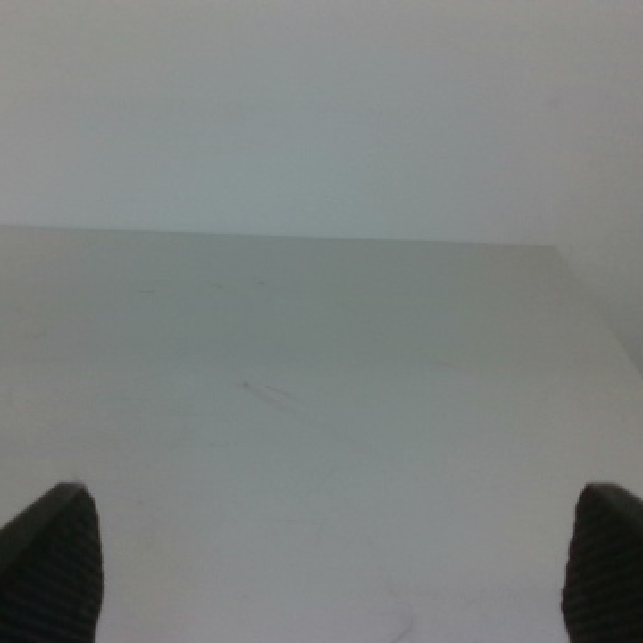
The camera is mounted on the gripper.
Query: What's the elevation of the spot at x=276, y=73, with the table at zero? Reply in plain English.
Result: It's 5.0 inches up.
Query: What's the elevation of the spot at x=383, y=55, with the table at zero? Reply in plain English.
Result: Its height is 5.6 inches.
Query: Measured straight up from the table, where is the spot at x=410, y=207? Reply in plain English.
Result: Its height is 1.2 inches.
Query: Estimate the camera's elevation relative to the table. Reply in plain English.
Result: It's 9.4 inches up.
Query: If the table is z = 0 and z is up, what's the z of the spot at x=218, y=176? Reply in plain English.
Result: Its height is 2.0 inches.
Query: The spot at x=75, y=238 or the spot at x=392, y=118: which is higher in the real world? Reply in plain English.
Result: It's the spot at x=392, y=118.
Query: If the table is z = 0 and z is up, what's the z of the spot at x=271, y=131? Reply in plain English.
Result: It's 3.4 inches up.
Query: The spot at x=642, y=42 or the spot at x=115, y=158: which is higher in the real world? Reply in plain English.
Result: The spot at x=642, y=42 is higher.
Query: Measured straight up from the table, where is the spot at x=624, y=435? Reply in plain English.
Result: Its height is 0.0 inches.
